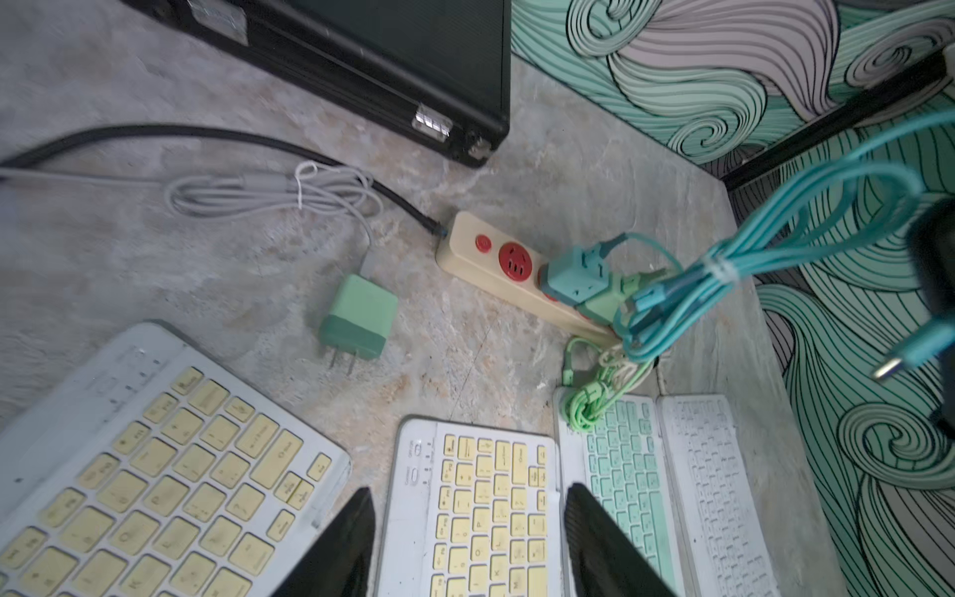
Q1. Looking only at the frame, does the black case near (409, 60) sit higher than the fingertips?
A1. Yes.

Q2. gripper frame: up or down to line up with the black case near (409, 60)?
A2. It's up in the gripper's frame.

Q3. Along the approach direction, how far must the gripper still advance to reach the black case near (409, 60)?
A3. Approx. 10.5 inches.

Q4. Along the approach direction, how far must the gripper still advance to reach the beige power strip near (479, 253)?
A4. Approx. 8.7 inches.

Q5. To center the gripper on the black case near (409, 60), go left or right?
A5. Going by the photo, left.

